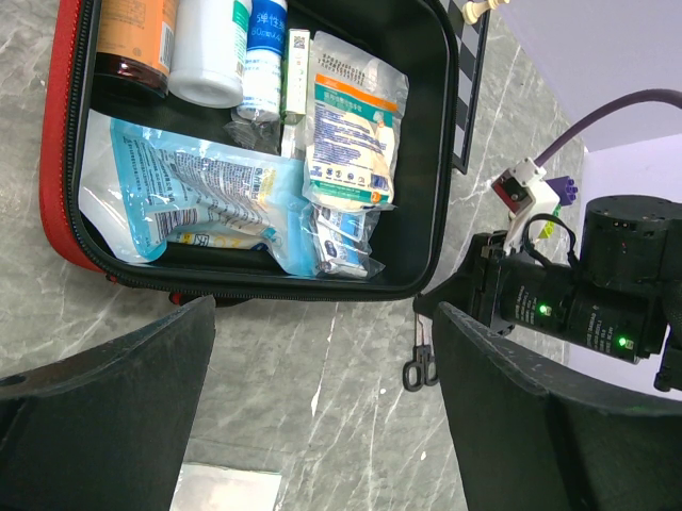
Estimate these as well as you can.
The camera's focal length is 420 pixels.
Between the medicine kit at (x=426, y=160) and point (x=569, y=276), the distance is 146 millimeters.
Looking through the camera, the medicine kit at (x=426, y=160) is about 336 millimeters away.
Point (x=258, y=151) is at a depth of 296 millimeters.
